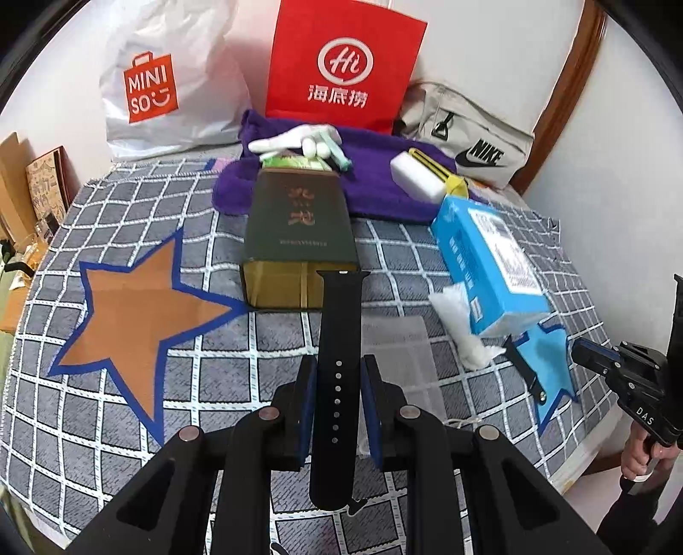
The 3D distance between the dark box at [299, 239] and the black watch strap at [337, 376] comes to 9.4cm.
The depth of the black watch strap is 11.7cm.
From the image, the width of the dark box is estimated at 7.5cm.
